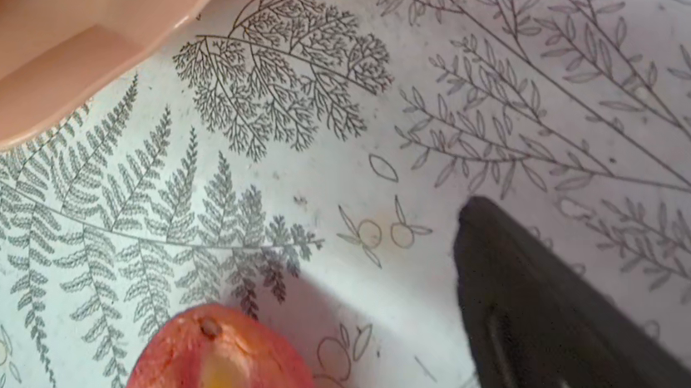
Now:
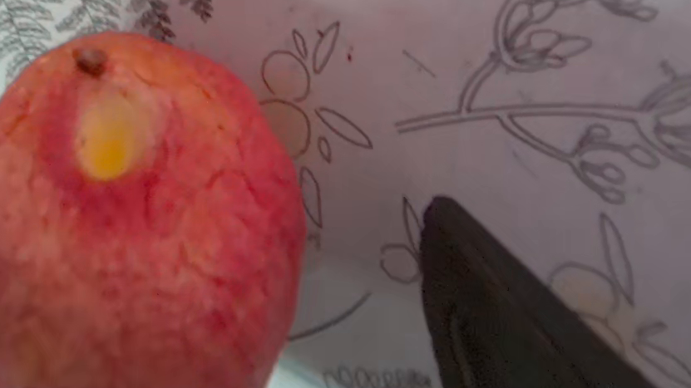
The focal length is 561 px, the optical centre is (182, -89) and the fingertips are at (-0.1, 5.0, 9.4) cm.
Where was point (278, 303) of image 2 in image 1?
out of view
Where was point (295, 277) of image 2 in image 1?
out of view
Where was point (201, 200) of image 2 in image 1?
out of view
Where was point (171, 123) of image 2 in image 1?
[257, 383]
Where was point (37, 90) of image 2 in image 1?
[177, 343]
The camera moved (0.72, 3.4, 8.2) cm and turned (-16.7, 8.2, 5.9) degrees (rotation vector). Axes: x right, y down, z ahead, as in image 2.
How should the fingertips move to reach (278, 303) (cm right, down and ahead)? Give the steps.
Same point in image 1: out of view, so can't triangulate
Depth by eye ≈ 8.0 cm
Right of the camera ≈ 1.4 cm
Down from the camera ≈ 5.2 cm
Offset = (right, down, depth) - fingertips = (1.4, 5.2, 8.0) - (-0.1, 5.0, 9.4) = (1.5, 0.2, -1.4) cm
Between the fingers? yes
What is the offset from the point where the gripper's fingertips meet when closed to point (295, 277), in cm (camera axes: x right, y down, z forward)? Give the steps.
Same point in image 1: out of view, so can't triangulate
Depth by eye ≈ 8.4 cm
Right of the camera ≈ 1.7 cm
Down from the camera ≈ 5.2 cm
Offset = (right, down, depth) - fingertips = (1.7, 5.2, 8.4) - (-0.1, 5.0, 9.4) = (1.8, 0.2, -1.0) cm
Between the fingers? yes
